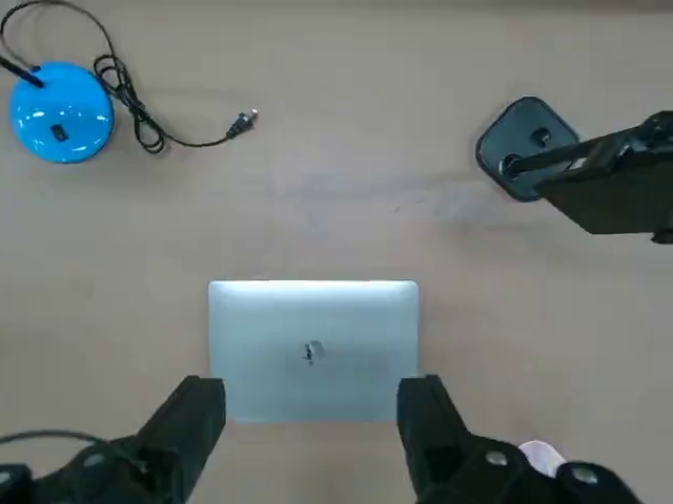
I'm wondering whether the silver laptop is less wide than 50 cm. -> Yes.
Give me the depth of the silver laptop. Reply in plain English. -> The silver laptop lies at roughly 59.7 cm from the camera.
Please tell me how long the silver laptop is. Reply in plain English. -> At full length, the silver laptop measures close to 30.5 cm.
